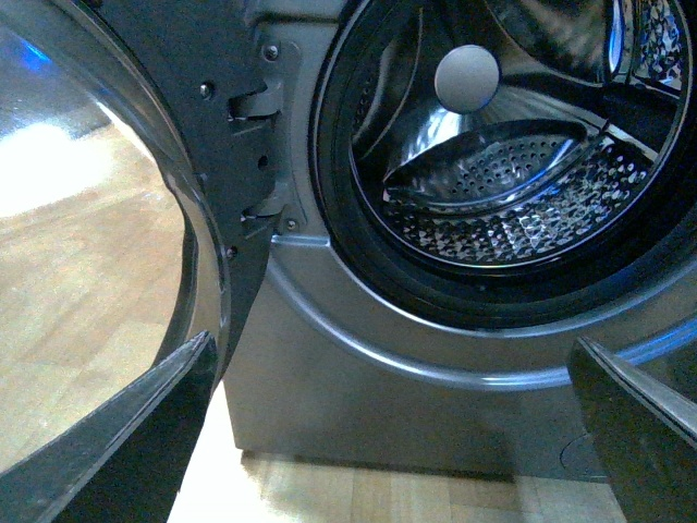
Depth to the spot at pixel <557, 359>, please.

Close to 47.0 centimeters.

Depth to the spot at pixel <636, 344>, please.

Close to 44.9 centimeters.

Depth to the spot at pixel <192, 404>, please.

Close to 8.7 centimeters.

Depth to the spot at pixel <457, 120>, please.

Close to 76.7 centimeters.

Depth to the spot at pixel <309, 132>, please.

Close to 35.5 centimeters.

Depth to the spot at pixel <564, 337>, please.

Close to 45.3 centimeters.

